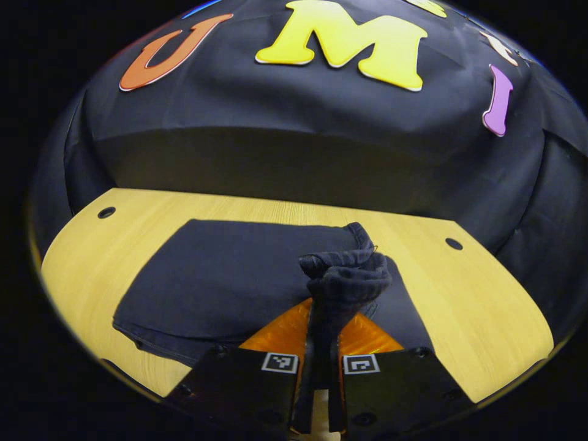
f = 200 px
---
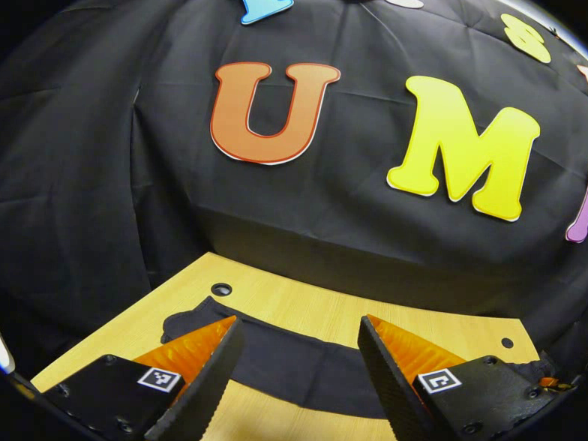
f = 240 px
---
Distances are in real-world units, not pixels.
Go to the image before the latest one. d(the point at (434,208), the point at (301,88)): 47.8 centimetres
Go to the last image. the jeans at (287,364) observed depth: 37.9 centimetres
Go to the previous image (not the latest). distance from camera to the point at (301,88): 27.7 centimetres
